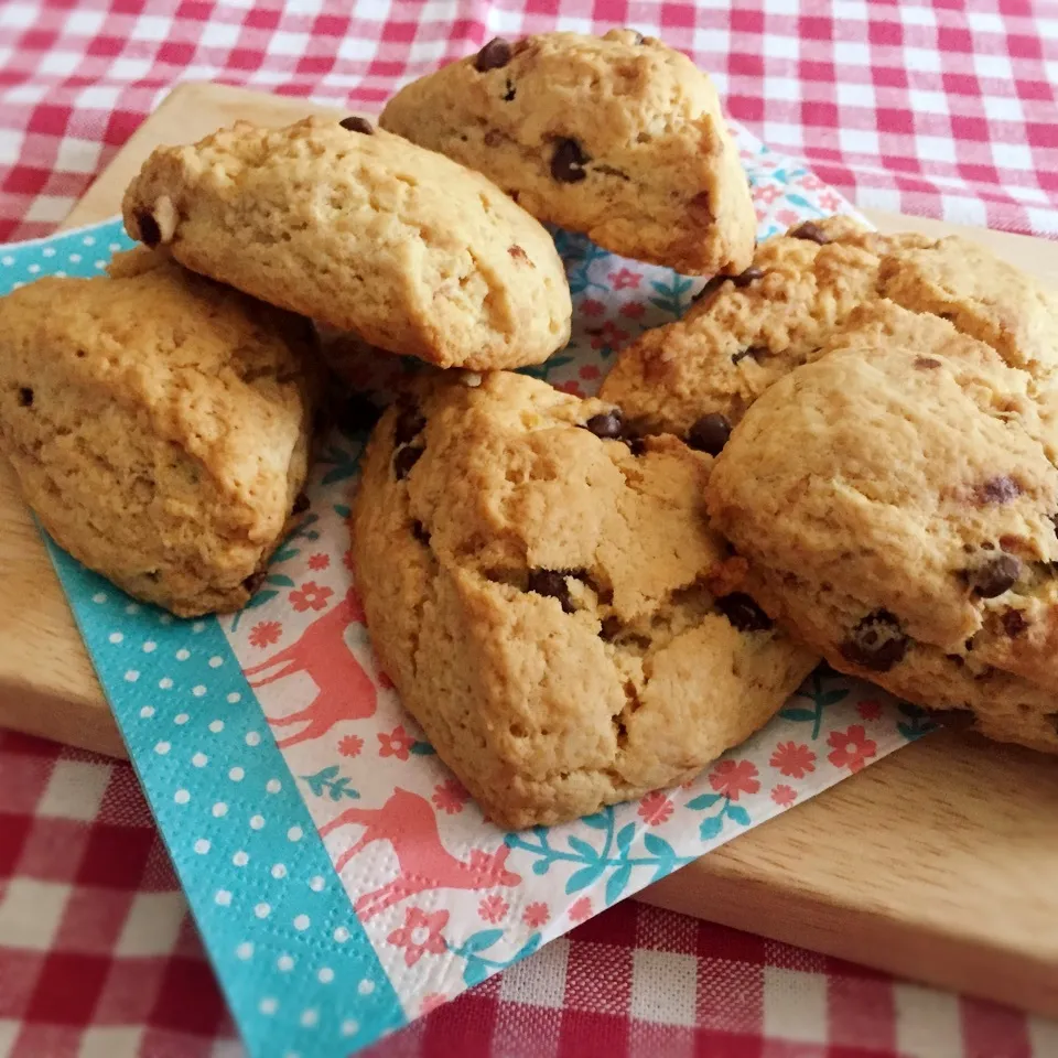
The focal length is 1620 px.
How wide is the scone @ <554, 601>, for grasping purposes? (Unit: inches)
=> 2.3 in.
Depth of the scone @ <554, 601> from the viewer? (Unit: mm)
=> 241 mm.
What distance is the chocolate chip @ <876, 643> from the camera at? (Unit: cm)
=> 23.5 cm.
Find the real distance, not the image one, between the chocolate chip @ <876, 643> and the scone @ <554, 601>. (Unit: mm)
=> 47 mm.
